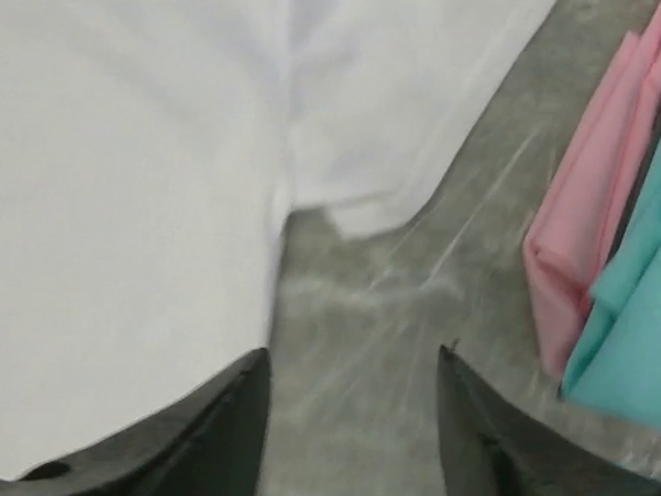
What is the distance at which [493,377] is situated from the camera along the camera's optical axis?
31.5cm

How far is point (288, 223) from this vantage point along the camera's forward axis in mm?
286

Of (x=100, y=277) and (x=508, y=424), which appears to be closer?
(x=508, y=424)

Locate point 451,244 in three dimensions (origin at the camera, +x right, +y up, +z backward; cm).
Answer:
(6.2, 0.2, -30.3)

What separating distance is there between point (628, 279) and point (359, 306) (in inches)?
4.95

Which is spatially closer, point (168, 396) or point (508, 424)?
point (508, 424)

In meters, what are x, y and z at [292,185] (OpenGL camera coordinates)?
(-0.017, 0.029, -0.284)

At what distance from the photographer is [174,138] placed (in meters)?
0.272

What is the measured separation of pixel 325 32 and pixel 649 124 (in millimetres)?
166

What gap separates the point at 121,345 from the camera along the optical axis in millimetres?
277

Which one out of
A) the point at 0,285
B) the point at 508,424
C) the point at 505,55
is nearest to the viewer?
the point at 508,424

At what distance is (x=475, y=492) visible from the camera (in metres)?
0.085

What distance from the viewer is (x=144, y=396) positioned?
0.922ft

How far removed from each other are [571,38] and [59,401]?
30.4 cm

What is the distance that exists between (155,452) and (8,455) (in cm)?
23.4

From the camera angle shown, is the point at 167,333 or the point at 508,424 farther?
the point at 167,333

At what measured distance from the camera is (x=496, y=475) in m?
0.073

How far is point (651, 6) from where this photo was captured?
308 millimetres

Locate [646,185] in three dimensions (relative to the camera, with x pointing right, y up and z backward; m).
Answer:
(0.145, 0.029, -0.266)

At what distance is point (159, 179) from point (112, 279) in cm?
4.9

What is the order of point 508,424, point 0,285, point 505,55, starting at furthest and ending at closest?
1. point 505,55
2. point 0,285
3. point 508,424

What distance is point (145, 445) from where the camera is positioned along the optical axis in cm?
8.7

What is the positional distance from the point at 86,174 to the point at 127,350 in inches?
3.16
